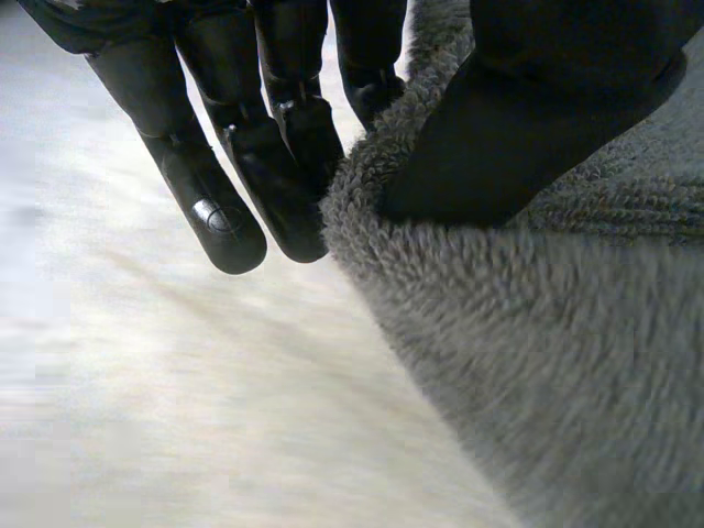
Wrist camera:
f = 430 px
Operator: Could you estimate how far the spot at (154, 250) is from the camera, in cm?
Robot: Around 63.3cm.
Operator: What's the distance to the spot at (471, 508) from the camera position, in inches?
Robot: Around 16.8in.
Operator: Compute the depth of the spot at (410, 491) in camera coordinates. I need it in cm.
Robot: Around 43.9cm.
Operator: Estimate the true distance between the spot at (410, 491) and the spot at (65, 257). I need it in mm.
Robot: Around 569mm.
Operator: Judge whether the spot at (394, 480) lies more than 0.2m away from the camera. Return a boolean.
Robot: True
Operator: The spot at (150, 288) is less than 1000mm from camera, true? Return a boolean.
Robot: True
